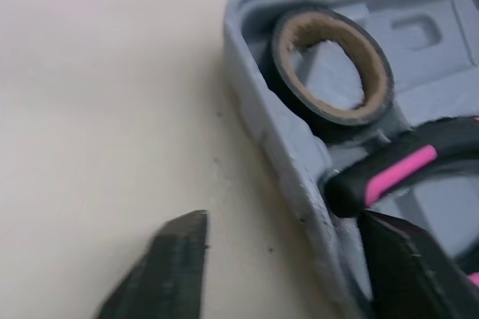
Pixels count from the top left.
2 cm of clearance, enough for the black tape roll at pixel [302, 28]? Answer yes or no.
No
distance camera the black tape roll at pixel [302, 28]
4.1 in
